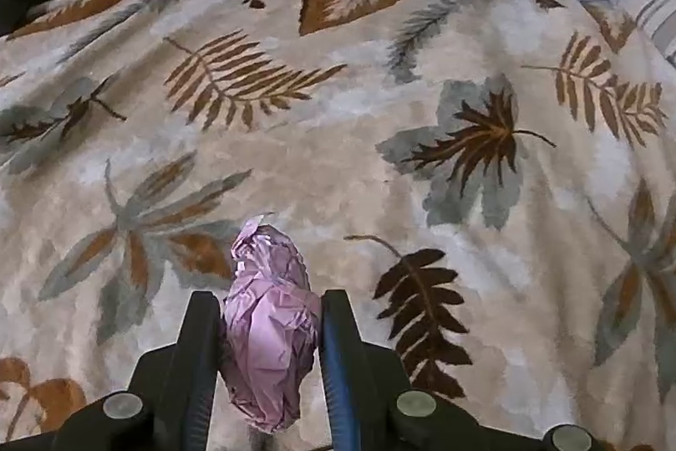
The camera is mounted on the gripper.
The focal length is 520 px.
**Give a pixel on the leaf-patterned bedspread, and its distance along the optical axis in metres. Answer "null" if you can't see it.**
column 104, row 135, 0.421 metres

